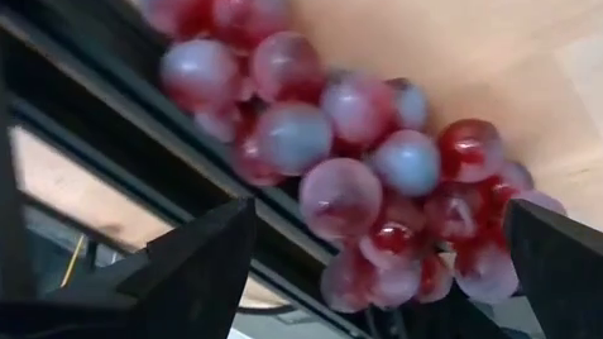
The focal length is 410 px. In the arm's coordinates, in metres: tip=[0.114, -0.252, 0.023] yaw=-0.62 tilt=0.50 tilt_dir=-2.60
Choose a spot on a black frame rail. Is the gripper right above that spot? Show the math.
Black frame rail: at (54, 52)
Going straight down, the gripper lands at: (403, 139)
Error right in the picture ≈ -0.107 m
Error up in the picture ≈ 0.023 m
Picture right, in the arm's axes = (cos(yaw), sin(yaw)) = (cos(-0.62), sin(-0.62)) = (0.814, -0.581)
Picture up, in the arm's axes = (-sin(yaw), cos(yaw)) = (0.581, 0.814)
Move = error right · picture right + error up · picture up = -0.107 · (0.814, -0.581) + 0.023 · (0.581, 0.814) = (-0.074, 0.081) m
New position = tip + move = (0.114, -0.252) + (-0.074, 0.081) = (0.040, -0.171) m
Distance to move = √((-0.074)² + 0.081²) = 0.110 m
Lined up (within 0.02 m)? 0.110 ≥ 0.02, so no
